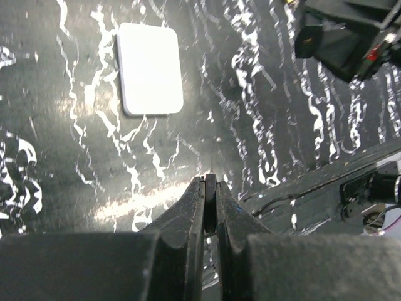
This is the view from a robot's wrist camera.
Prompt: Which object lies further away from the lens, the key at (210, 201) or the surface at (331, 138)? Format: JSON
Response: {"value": "surface at (331, 138)"}

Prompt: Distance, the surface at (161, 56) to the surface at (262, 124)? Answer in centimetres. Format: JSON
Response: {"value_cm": 19.1}

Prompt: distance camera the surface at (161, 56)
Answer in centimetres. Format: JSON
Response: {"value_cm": 33.6}

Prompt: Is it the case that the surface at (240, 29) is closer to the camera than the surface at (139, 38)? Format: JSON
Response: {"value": false}

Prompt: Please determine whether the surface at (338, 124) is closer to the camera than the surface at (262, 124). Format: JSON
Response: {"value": false}

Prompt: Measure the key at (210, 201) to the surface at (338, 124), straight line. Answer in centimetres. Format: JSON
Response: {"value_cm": 48.4}

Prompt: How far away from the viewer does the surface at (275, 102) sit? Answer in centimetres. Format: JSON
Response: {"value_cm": 44.5}

